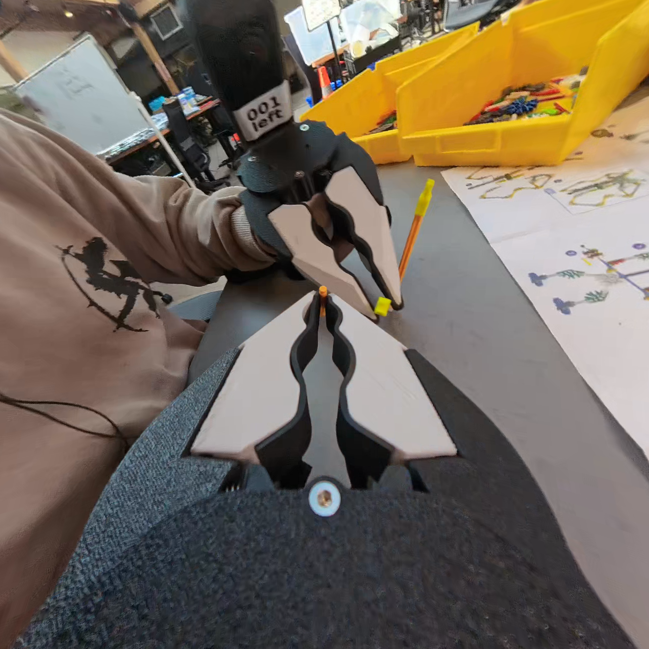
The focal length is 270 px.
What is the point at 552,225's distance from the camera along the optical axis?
0.799ft

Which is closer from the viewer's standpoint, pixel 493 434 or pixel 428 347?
pixel 493 434

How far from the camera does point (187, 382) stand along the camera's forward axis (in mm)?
283

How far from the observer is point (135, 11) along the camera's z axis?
4.966m

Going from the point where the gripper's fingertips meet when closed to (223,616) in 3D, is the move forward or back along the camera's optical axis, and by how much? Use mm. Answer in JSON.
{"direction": "back", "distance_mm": 114}

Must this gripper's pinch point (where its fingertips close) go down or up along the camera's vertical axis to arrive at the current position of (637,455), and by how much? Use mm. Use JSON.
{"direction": "down", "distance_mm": 76}

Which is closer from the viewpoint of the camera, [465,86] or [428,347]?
[428,347]

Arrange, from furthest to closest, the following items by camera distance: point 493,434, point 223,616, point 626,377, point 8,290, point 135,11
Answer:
point 135,11 > point 8,290 > point 626,377 > point 493,434 > point 223,616

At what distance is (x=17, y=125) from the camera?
0.261 meters

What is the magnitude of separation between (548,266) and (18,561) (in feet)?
1.307

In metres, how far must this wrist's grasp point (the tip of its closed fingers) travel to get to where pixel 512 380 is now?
0.129

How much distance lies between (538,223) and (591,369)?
0.155m

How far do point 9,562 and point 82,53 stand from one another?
11.097 ft

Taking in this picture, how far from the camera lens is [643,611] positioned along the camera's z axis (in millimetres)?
101

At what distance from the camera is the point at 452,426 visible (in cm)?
7.0

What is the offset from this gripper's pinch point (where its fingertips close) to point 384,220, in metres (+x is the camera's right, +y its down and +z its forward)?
(0.036, -0.048, 0.012)

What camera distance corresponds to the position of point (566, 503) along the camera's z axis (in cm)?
12.7

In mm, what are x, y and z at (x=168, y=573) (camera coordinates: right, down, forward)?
(-24, 39, 43)

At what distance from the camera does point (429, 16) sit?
4.679 m

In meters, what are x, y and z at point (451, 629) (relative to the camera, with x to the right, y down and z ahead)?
(0.018, 0.043, 0.038)

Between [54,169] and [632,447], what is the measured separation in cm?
49.3

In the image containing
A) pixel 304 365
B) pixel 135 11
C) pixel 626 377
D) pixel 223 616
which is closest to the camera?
pixel 223 616

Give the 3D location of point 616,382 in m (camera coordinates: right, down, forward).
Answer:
(0.161, 0.032, 0.150)

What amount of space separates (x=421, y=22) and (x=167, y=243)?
715.5cm

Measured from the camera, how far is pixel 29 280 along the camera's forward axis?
0.210 m

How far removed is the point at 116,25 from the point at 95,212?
793.7 cm

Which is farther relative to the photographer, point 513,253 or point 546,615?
point 513,253
